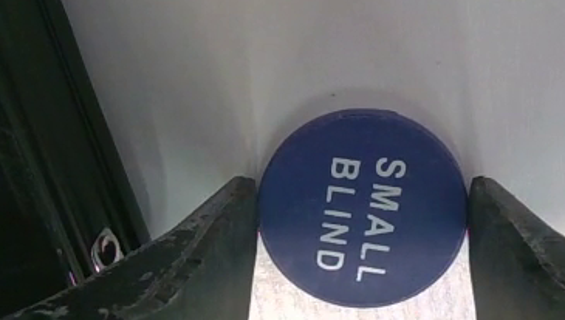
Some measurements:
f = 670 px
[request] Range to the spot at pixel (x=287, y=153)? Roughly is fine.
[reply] Around 6 in
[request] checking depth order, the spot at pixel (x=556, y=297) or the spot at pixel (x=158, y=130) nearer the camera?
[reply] The spot at pixel (x=556, y=297)
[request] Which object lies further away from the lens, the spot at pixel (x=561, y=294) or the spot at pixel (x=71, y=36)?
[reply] The spot at pixel (x=71, y=36)
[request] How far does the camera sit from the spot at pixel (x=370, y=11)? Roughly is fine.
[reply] Around 5 in
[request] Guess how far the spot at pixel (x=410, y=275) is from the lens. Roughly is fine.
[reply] Around 6 in
